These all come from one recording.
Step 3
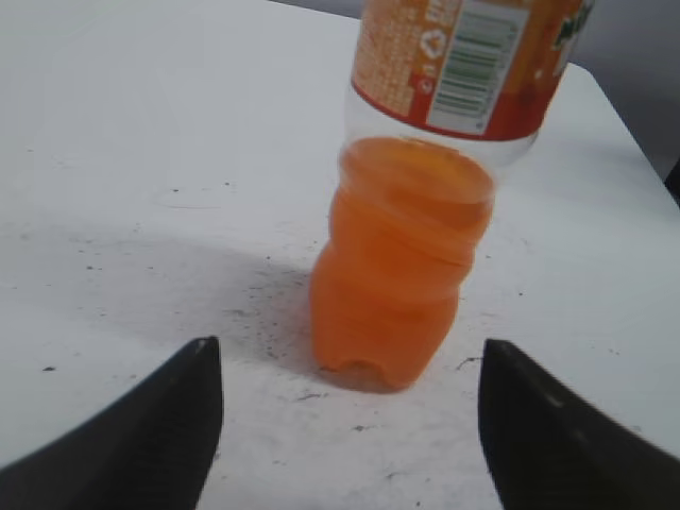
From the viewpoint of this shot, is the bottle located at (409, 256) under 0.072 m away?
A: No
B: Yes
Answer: A
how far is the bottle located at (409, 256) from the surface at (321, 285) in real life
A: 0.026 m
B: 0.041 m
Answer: B
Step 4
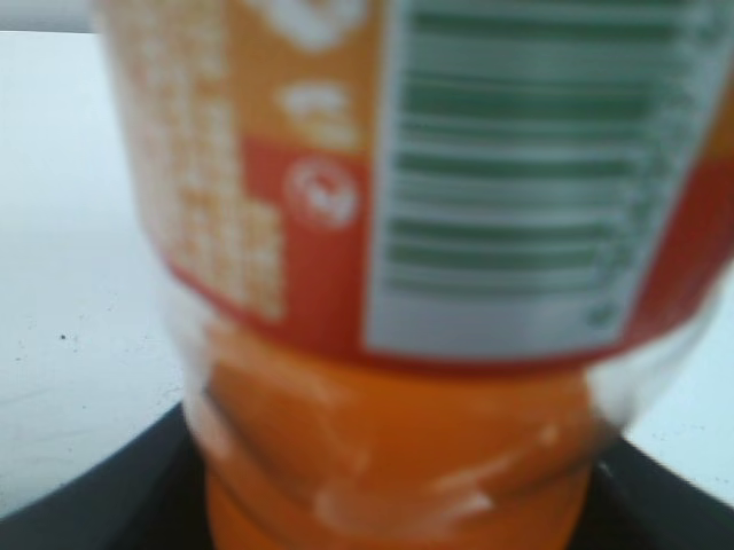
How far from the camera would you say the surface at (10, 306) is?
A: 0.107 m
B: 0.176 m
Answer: B
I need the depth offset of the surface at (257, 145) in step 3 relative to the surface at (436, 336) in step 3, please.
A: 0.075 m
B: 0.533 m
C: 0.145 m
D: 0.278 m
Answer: C
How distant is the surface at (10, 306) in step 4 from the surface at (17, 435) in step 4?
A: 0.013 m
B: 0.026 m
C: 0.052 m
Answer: C
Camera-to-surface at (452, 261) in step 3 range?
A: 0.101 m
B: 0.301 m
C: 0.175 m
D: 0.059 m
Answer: C
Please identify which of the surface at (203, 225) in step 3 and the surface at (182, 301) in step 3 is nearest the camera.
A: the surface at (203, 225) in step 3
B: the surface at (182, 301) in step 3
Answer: B
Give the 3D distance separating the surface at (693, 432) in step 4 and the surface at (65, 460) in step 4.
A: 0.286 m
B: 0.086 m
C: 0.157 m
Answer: C
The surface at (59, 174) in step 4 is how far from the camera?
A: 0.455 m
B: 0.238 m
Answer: B
